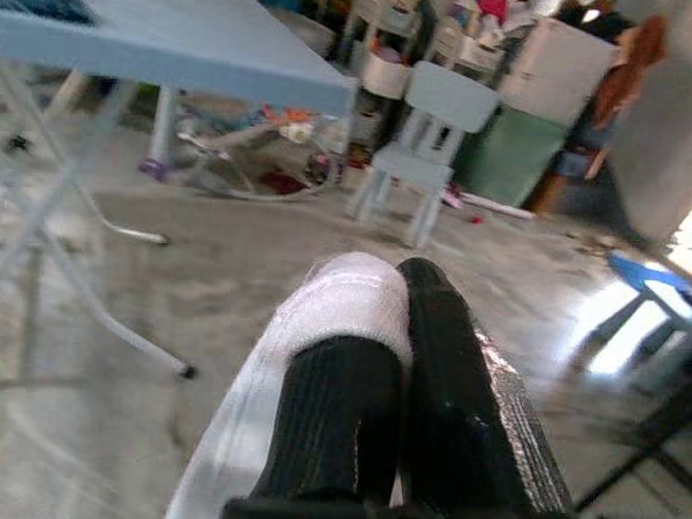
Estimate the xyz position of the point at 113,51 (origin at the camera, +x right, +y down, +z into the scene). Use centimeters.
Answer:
(-24.2, -21.6, 48.7)

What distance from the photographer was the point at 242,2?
91.2cm

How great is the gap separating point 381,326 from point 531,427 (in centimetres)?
2.4

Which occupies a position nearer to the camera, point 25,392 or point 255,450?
point 255,450

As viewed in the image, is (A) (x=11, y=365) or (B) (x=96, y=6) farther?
(A) (x=11, y=365)

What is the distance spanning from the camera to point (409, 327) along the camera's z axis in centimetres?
7.2

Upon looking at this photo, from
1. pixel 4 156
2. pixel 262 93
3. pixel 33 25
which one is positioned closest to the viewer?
pixel 33 25

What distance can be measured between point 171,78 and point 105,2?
14.6 cm

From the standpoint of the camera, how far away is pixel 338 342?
0.209ft

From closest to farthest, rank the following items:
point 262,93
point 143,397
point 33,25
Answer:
point 33,25, point 262,93, point 143,397

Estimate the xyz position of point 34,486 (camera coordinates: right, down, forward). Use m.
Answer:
(-0.525, 0.384, 0.796)

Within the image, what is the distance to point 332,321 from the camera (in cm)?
6.7

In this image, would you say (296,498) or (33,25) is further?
(33,25)

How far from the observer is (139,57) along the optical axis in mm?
499

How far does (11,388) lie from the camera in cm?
90.2

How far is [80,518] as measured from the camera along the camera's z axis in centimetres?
78.2

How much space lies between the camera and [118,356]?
3.391 feet

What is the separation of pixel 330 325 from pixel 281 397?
0.012 meters

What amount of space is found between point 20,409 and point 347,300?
1049 millimetres

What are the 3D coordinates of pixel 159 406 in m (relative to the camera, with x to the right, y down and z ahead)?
(-0.384, 0.303, 0.969)

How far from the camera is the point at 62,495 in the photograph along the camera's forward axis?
798 millimetres

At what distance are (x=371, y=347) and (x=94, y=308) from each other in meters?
0.995

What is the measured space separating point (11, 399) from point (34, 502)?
0.209 m
